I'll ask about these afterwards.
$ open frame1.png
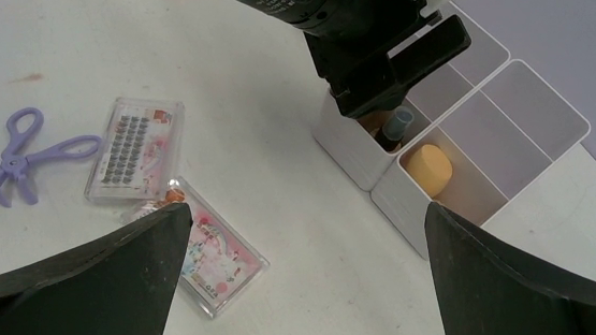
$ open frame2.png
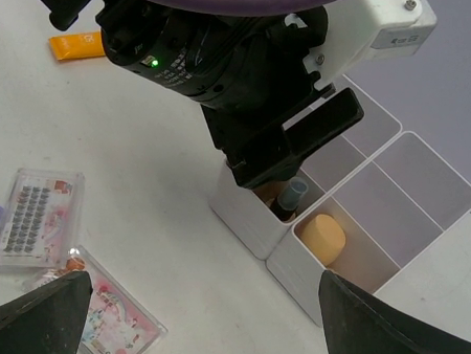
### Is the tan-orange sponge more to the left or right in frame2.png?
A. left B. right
B.

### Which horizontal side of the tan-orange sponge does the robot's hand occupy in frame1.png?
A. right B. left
B.

